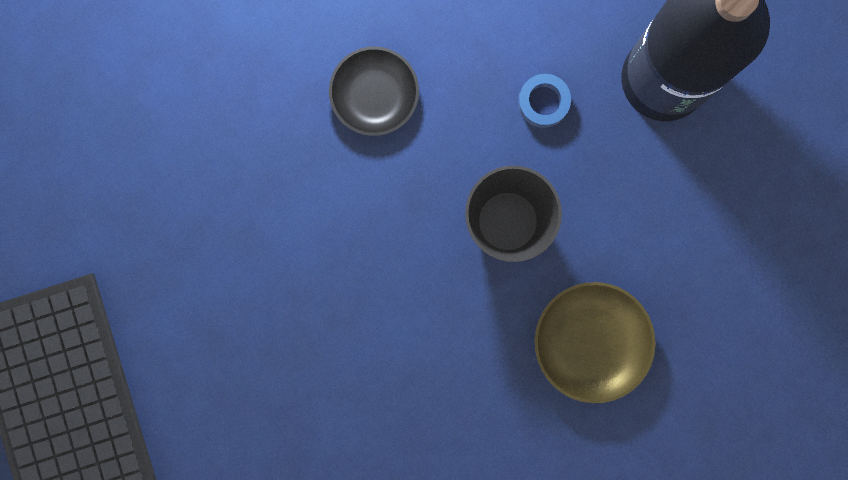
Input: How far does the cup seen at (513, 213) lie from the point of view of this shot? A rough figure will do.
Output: 1.3 m
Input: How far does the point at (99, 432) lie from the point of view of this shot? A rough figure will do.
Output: 1.3 m
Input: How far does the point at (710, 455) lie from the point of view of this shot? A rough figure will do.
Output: 1.3 m
